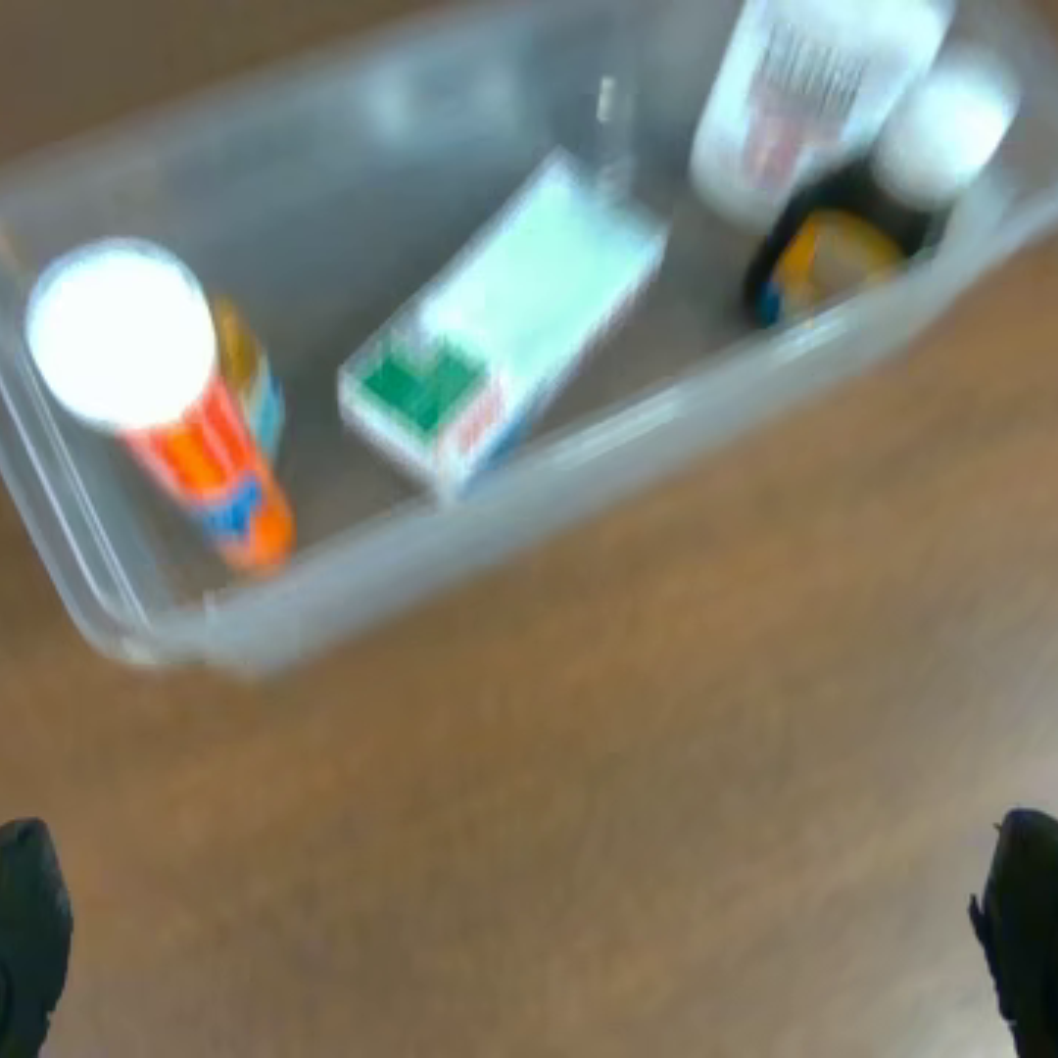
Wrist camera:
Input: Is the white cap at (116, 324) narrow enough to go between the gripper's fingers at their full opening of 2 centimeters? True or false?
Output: False.
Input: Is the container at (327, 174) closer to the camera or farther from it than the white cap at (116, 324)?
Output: Farther.
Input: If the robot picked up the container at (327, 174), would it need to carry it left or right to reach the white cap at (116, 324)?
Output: Left.
